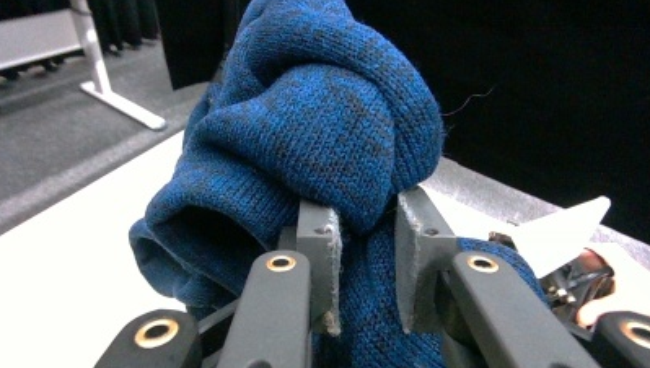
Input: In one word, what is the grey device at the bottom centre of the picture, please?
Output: Gripper
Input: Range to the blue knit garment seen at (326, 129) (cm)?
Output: 8.6
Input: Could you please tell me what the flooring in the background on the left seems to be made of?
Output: It seems to be made of grey carpet.
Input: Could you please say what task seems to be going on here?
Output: A gripper seems to be picking up or handling a piece of blue knitted fabric.
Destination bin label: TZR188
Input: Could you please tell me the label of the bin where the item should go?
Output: The item should go in the bin labelled TZR188.
